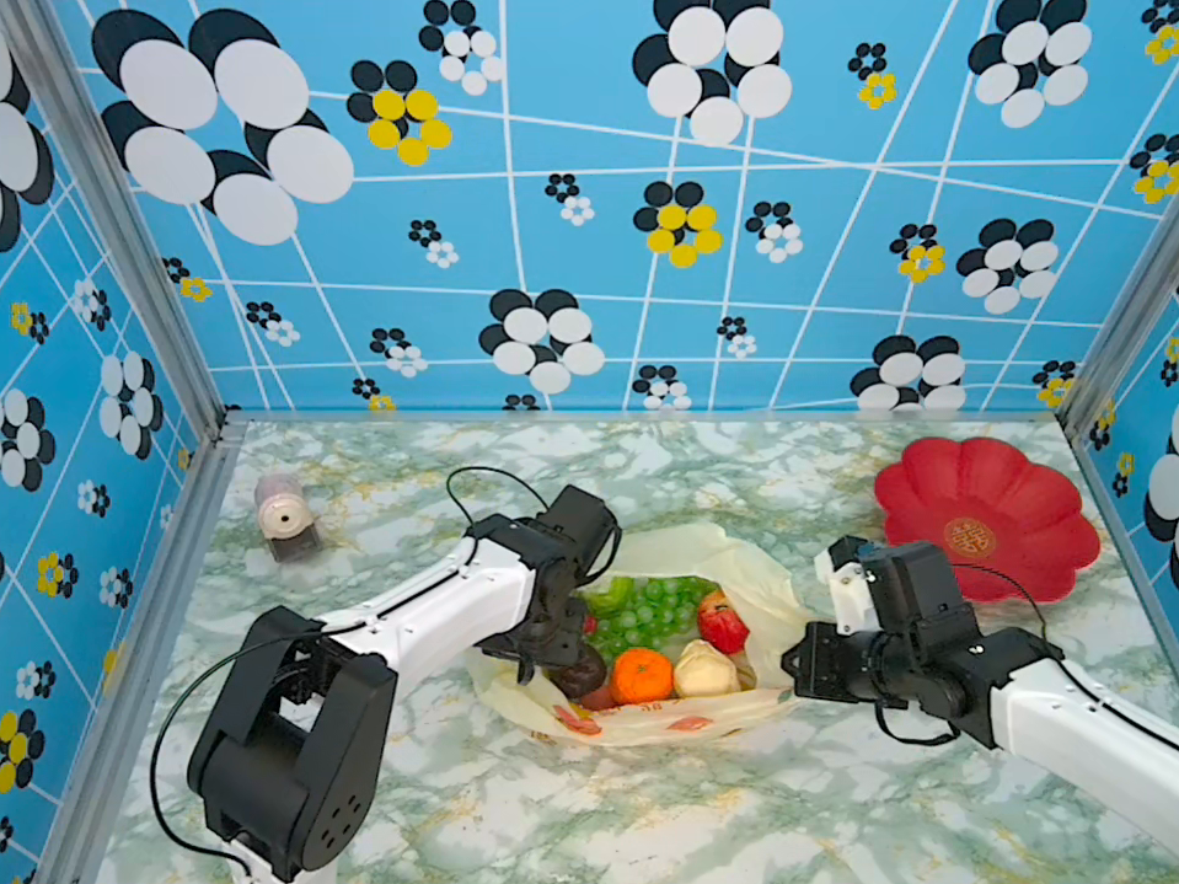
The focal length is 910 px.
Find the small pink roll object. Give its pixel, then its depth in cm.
(284, 507), 102.9 cm
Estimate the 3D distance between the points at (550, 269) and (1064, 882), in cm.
84.0
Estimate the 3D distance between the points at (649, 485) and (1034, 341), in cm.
53.1
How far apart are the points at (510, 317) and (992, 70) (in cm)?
59.5
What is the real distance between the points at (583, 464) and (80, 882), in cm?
70.4
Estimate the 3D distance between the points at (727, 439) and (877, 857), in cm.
55.0
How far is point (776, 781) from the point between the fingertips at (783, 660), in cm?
12.7
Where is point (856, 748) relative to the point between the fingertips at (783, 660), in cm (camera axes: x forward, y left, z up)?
4.0, -8.3, -9.7
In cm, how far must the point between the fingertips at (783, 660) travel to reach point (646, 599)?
17.1
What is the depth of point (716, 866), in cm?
85.6
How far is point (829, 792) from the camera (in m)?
0.90
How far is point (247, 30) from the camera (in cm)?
87.8
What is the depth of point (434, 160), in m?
0.99
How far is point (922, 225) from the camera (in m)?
1.05
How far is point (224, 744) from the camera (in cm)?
51.8
